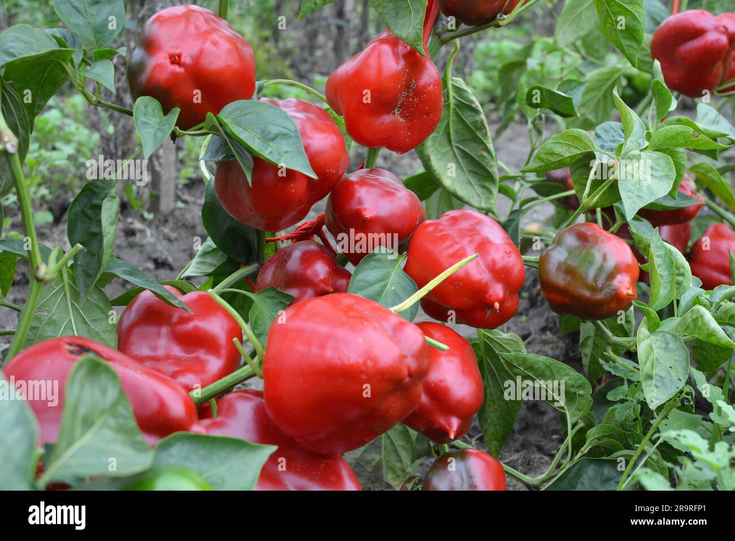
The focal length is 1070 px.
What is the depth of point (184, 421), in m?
0.542
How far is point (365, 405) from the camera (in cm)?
54.0
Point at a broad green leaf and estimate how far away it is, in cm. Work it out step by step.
Location: (215, 458)
Endpoints: (156, 448), (262, 467)
Size in the image = sqrt((262 - 156)^2 + (467 - 448)^2) = 108 px
Real size ≈ 5.0 cm
Depth = focal length * real size / size in the image = 1070 * 5.0 / 108 = 49.5 cm
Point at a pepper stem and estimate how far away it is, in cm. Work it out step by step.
Location: (431, 285)
Endpoints: (394, 311), (478, 254)
Size in the image = sqrt((478 - 394)^2 + (311 - 254)^2) = 102 px
Real size ≈ 5.7 cm
Depth = focal length * real size / size in the image = 1070 * 5.7 / 102 = 59.8 cm
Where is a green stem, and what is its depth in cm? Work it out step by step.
Location: (646, 441)
Endpoints: (617, 489), (673, 400)
Size in the image = sqrt((673 - 617)^2 + (489 - 400)^2) = 105 px
Real size ≈ 6.6 cm
Depth = focal length * real size / size in the image = 1070 * 6.6 / 105 = 67.3 cm
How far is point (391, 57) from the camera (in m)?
0.699
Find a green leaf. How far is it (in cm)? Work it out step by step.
Location: (96, 428)
Endpoints: (93, 475), (98, 357)
Size in the image = sqrt((98 - 93)^2 + (475 - 357)^2) = 118 px
Real size ≈ 5.0 cm
Depth = focal length * real size / size in the image = 1070 * 5.0 / 118 = 45.3 cm
